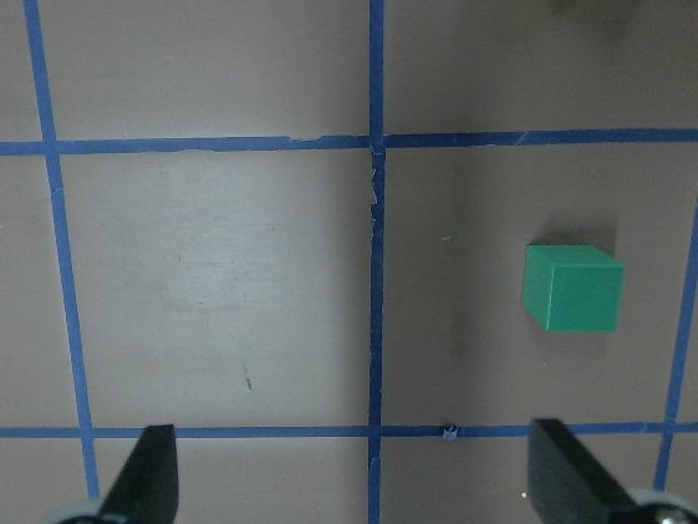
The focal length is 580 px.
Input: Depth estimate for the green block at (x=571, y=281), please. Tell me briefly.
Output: Its depth is about 389 mm.
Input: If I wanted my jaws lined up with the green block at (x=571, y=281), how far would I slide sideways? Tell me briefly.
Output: Approximately 167 mm right.
